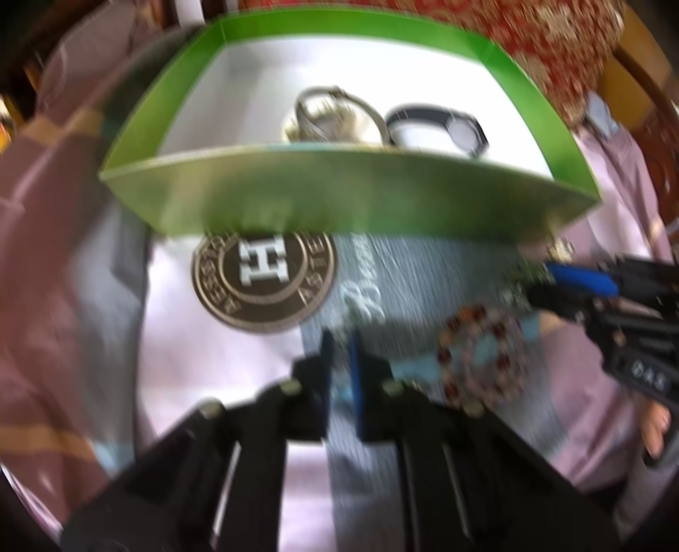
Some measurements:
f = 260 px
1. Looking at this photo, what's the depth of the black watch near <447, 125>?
about 16.9 cm
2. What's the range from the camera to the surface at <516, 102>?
about 15.4 cm
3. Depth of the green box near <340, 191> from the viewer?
about 10.7 cm
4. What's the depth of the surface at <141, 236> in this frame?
about 12.6 cm
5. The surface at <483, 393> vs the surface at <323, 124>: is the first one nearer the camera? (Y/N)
Y
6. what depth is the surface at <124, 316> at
about 11.3 cm
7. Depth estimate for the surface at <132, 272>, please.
about 12.1 cm
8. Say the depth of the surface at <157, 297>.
about 12.6 cm
